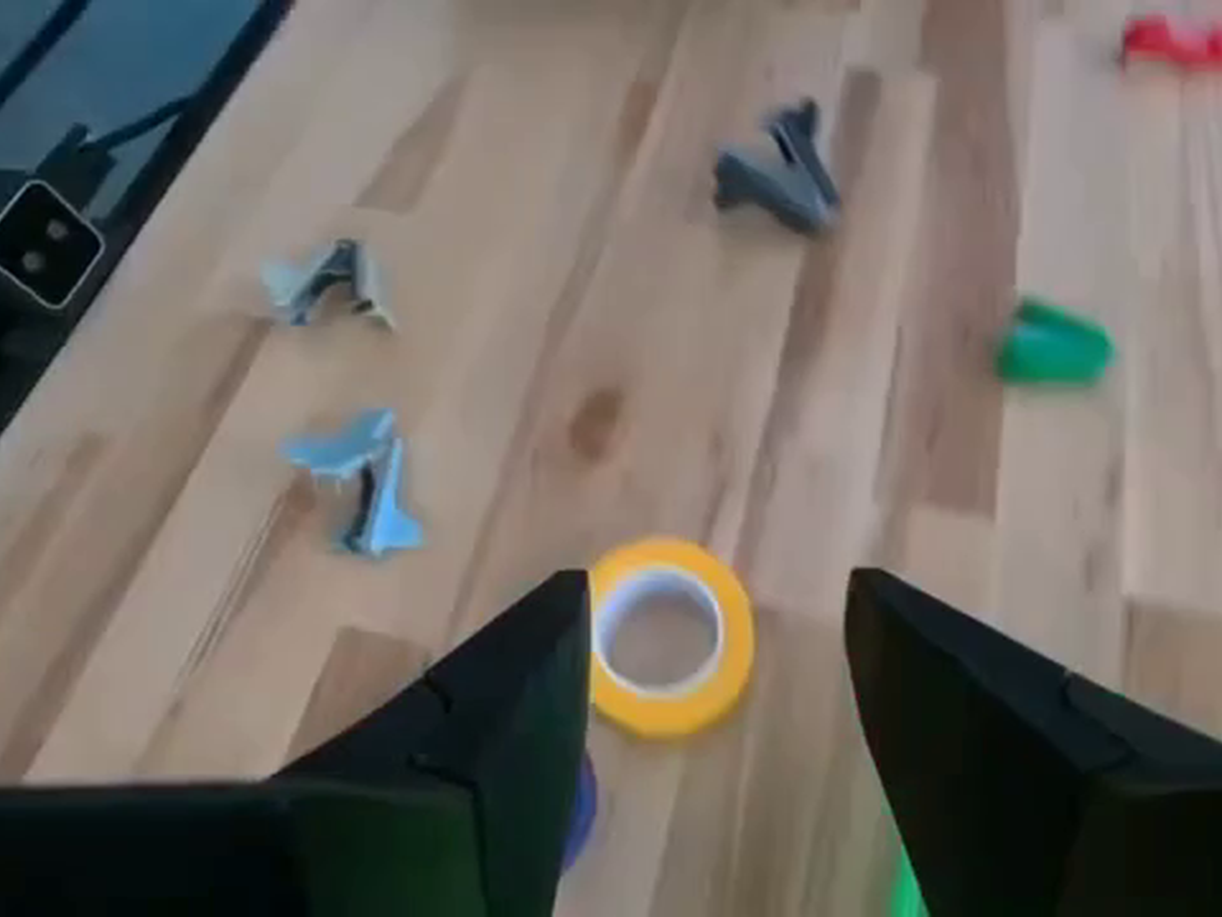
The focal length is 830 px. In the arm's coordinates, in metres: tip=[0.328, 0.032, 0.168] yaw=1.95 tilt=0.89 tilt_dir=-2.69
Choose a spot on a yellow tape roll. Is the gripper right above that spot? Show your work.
Yellow tape roll: pixel (663, 564)
Going straight down, the gripper lands at: (733, 799)
Offset right in the picture ≈ -0.021 m
Offset up in the picture ≈ 0.070 m
Picture right, in the arm's axes = (cos(yaw), sin(yaw)) = (cos(1.95), sin(1.95)) = (-0.370, 0.929)
Picture up, in the arm's axes = (-sin(yaw), cos(yaw)) = (-0.929, -0.370)
Move = offset right × picture right + offset up × picture up = -0.021 × (-0.370, 0.929) + 0.070 × (-0.929, -0.370) = (-0.057, -0.045) m
New position = tip + move = (0.328, 0.032) + (-0.057, -0.045) = (0.271, -0.013) m
Length of the move = √((-0.057)² + (-0.045)²) = 0.073 m
Lined up (within 0.02 m)? 0.073 ≥ 0.02, so no
